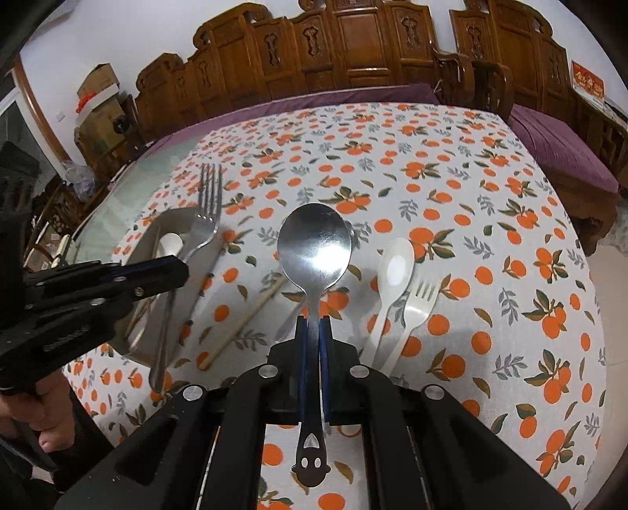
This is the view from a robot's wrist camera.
the loose chopstick at pixel column 247, row 318 distance from viewpoint = 9.4 inches
estimated 3D distance, the white plastic fork at pixel column 418, row 306 to the metal spoon at pixel column 314, row 247 = 4.7 inches
which farther the white plastic spoon at pixel column 395, row 271 or the grey tray at pixel column 157, row 230 = the grey tray
estimated depth of the metal spoon at pixel column 314, row 247 = 5.4 inches
